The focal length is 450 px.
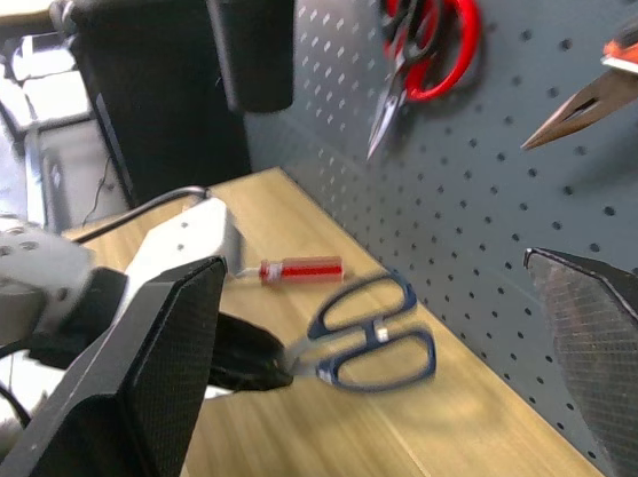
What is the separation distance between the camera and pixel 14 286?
214mm

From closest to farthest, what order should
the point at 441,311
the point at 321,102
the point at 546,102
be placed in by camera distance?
the point at 546,102 → the point at 441,311 → the point at 321,102

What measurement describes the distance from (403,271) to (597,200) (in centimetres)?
22.2

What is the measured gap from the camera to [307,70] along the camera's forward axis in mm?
469

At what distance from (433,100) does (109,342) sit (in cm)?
28.9

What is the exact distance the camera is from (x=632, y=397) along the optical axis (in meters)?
0.069

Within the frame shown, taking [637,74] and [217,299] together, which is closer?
[217,299]

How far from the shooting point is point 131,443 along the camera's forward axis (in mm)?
68

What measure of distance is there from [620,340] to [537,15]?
208 mm

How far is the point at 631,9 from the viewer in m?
0.184

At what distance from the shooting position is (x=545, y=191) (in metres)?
0.256

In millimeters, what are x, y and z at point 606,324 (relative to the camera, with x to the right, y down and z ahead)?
(49, 15, 75)

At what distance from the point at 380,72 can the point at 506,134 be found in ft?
0.425

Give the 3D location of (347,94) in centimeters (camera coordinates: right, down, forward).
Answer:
(2.7, -13.3, 41.3)

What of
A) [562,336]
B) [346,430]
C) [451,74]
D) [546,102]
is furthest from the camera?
[346,430]

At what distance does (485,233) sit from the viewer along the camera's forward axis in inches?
12.39

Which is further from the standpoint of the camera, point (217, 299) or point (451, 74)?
point (451, 74)

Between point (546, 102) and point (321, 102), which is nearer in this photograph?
point (546, 102)

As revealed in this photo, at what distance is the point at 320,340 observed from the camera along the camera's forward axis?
0.310m

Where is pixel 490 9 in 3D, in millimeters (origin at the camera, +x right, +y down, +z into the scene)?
(96, -128, 245)

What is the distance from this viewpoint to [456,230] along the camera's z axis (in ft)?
1.121

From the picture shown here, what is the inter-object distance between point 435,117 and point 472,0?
0.082 meters

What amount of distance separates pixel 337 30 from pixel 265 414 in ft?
1.063
